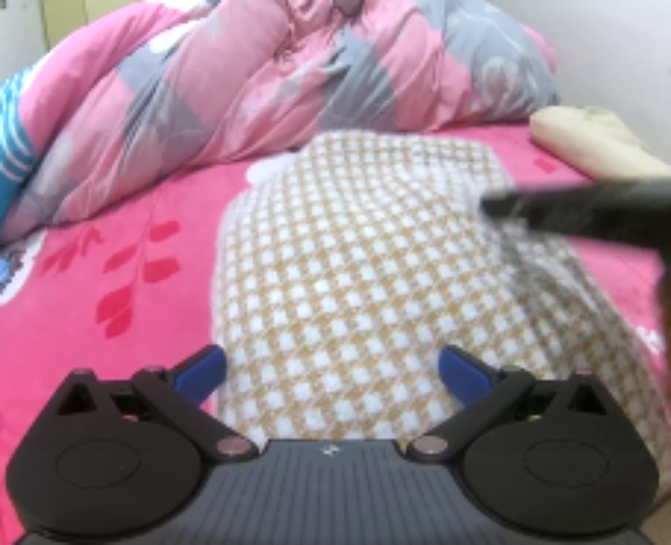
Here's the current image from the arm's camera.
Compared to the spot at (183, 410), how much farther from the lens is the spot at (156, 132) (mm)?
349
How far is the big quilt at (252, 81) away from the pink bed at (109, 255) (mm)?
350
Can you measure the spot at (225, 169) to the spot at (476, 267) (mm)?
442
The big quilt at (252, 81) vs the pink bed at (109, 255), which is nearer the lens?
pink bed
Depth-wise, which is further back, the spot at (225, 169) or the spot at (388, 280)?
spot at (225, 169)
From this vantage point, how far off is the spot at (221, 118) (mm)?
470
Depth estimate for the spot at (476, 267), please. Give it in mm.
160
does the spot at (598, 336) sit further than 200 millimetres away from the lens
nope
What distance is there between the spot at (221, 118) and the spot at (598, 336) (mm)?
542
